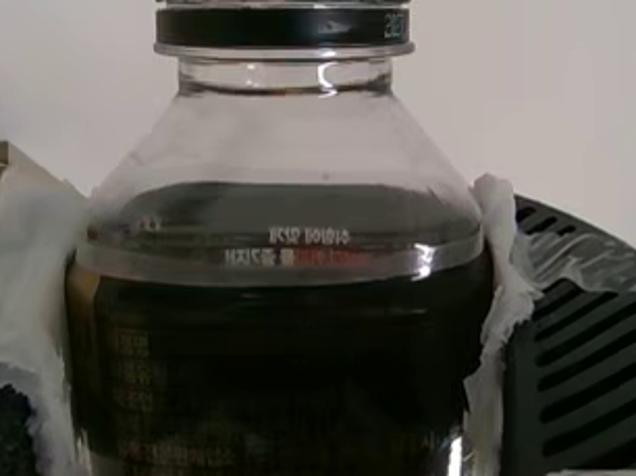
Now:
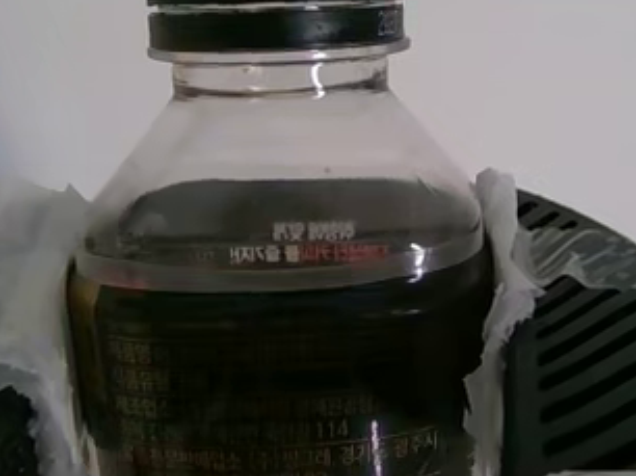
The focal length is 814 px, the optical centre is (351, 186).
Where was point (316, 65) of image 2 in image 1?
moved
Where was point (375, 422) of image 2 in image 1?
moved
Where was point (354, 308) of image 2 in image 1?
moved
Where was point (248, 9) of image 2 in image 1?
moved
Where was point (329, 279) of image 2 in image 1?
moved
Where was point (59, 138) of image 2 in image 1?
out of view
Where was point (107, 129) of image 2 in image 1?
out of view
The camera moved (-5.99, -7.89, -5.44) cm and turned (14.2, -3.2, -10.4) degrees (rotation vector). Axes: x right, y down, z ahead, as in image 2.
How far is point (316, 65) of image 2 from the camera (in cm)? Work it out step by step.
In image 1: it moved, so can't triangulate
Estimated depth ≈ 10.1 cm
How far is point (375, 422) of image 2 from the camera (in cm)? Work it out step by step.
In image 1: it moved, so can't triangulate
Estimated depth ≈ 9.2 cm
